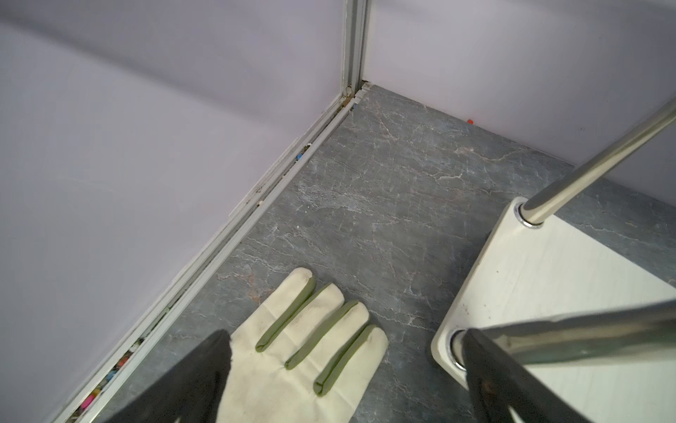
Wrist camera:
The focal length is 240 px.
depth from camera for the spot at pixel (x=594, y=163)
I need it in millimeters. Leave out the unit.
185
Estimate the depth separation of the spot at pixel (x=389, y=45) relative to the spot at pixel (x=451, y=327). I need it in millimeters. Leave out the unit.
230
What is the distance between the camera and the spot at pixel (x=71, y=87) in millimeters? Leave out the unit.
165
